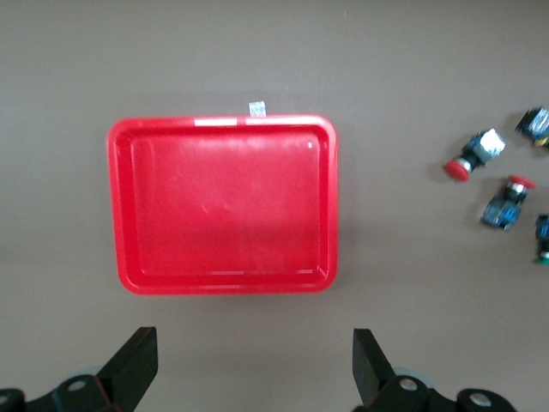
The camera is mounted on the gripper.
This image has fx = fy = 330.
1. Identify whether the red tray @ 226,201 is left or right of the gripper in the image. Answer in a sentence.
Compared with the jaws, the red tray @ 226,201 is off to the left.
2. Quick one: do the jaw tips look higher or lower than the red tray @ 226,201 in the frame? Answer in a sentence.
In the frame, the jaw tips appear lower than the red tray @ 226,201.
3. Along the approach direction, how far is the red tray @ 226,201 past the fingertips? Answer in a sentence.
Along the tool axis, the red tray @ 226,201 sits beyond the tool tip by 35.5 centimeters.
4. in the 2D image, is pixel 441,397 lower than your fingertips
Yes.
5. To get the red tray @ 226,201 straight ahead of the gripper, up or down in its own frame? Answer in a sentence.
To aim directly at the red tray @ 226,201, the end effector must shift, in its own frame, up.
